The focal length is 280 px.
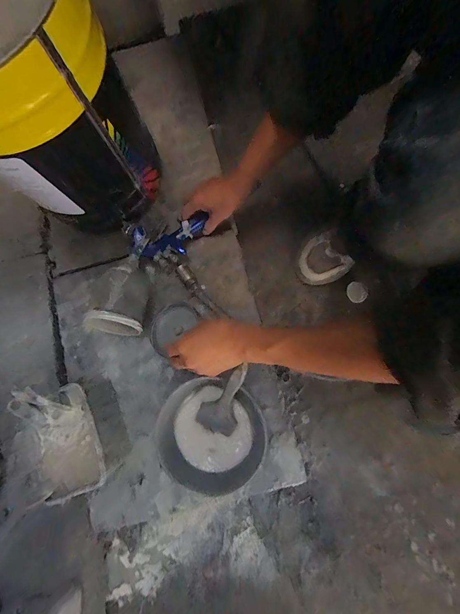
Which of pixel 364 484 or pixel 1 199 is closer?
pixel 364 484

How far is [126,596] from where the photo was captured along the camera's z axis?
0.524 m

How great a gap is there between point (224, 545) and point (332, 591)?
0.659 feet

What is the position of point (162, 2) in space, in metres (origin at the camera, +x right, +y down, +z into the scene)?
(-0.116, -0.524, 0.483)

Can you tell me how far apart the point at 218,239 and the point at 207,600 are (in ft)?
2.193

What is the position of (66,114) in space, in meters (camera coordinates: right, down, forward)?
(-0.197, -0.232, 0.338)

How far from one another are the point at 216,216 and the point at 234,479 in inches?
17.57

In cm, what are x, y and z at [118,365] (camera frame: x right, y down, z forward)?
(-21.3, 11.2, 53.9)

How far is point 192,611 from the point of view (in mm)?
502

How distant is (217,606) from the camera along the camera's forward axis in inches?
19.66

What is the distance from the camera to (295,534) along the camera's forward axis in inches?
20.58

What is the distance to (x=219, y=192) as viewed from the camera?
507 millimetres

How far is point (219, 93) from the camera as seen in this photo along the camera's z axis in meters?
0.624

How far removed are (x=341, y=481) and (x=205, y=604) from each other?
0.327 meters

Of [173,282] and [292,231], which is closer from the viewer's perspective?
[173,282]

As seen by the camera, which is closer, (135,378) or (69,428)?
(69,428)

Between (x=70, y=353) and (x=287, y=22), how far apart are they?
0.782 metres

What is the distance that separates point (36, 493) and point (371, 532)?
1.855 feet

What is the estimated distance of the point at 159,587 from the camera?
520mm

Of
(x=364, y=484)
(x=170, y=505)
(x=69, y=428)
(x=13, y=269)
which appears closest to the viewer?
(x=69, y=428)

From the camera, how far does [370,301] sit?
57.1cm

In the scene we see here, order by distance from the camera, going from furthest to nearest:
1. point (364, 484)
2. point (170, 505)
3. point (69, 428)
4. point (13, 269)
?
point (13, 269) > point (364, 484) > point (170, 505) > point (69, 428)

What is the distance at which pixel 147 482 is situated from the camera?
50.1 cm
